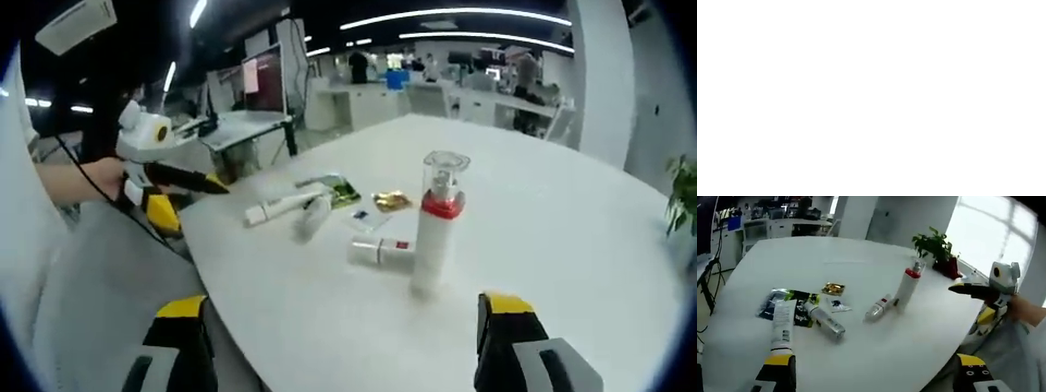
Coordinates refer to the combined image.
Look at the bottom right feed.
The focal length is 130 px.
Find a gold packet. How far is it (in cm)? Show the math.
Position in the image: (834, 289)
Edges: (823, 287), (844, 291)
Size in pixels = √((844 - 823)² + (291 - 287)²) = 21 px
Real size ≈ 6.6 cm
Depth = focal length · real size / size in pixels = 130 · 6.6 / 21 = 40.9 cm
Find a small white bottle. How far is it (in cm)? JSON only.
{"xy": [878, 309], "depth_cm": 32.7}
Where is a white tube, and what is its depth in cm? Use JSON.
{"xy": [783, 326], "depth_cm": 19.6}
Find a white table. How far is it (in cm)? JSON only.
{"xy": [860, 365], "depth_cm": 21.5}
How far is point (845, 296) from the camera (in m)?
0.378
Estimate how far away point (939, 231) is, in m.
2.166
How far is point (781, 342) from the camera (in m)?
0.168
